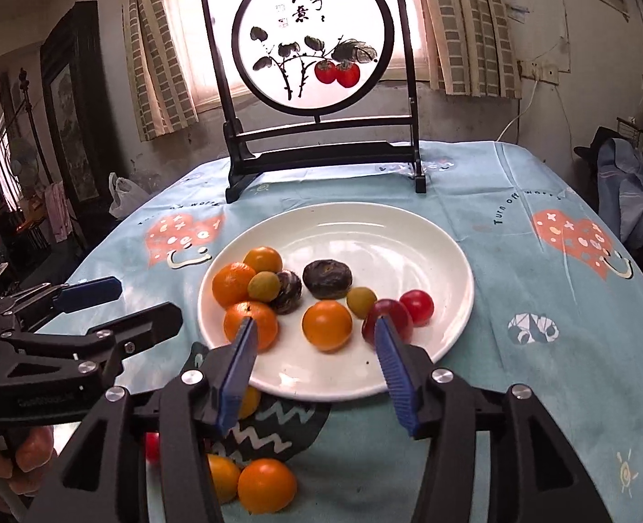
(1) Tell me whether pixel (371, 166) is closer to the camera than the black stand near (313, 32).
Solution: no
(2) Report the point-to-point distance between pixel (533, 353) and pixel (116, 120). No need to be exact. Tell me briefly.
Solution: They're about 189 cm apart.
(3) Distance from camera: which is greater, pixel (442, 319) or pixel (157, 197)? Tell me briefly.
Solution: Pixel (157, 197) lies farther out.
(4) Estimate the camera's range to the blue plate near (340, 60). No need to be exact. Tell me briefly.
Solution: I can't see the blue plate here.
